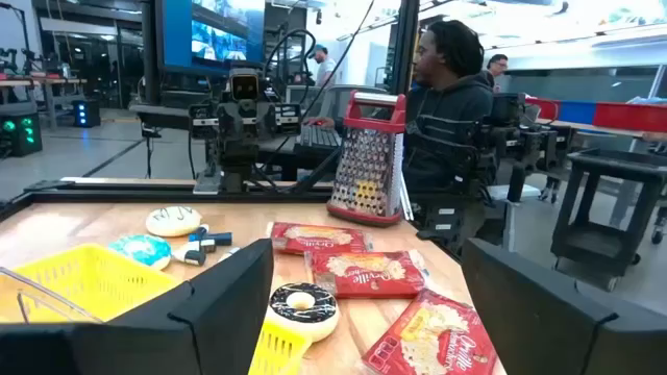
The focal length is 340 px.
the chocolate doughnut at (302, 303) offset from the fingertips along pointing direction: 205 mm
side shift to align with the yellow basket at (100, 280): 279 mm left
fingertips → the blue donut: 432 mm
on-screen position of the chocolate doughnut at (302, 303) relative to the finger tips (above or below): below
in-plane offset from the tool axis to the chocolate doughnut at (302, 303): 47 mm left; 183 mm down
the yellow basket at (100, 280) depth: 381 mm
